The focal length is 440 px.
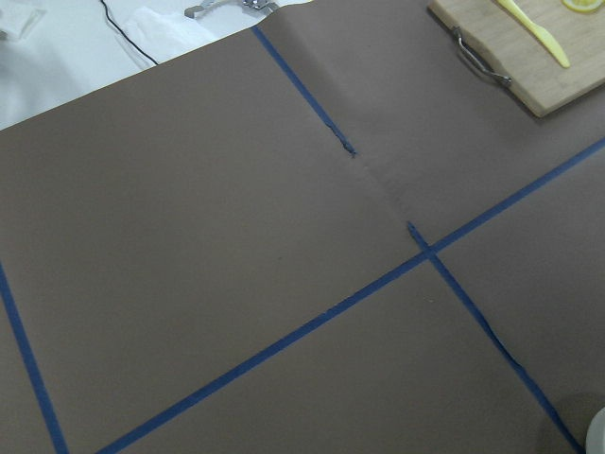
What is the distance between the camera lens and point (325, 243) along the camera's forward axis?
0.482 m

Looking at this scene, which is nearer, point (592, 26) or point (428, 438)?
point (428, 438)

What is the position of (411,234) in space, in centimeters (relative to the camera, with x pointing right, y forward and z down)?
(12.1, 49.1, 0.5)

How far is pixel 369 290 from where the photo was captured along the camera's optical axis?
0.462 meters

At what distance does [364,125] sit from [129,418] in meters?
0.413

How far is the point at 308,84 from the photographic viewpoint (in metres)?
0.574

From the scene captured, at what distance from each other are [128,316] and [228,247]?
0.122 meters

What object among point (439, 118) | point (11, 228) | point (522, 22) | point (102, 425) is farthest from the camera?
point (522, 22)

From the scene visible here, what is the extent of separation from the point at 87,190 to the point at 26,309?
141 millimetres

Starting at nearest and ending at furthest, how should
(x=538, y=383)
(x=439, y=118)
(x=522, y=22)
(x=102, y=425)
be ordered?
1. (x=102, y=425)
2. (x=538, y=383)
3. (x=439, y=118)
4. (x=522, y=22)

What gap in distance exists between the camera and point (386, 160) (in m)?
0.530

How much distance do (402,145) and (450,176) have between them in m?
0.069

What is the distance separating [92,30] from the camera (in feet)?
2.438

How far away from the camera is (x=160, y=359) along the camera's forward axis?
42.5 cm

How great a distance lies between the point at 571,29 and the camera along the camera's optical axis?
0.616 m

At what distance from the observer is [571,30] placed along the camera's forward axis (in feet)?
2.018

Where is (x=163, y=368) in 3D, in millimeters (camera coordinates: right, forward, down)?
(-134, 422, 133)

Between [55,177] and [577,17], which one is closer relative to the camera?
[55,177]

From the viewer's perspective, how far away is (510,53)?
0.594 metres

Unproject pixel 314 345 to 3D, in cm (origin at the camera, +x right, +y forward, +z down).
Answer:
(1.1, 43.6, 11.5)

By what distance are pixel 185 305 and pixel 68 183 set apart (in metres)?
0.204

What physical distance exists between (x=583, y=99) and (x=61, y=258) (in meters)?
0.670

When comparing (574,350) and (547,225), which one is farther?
(547,225)
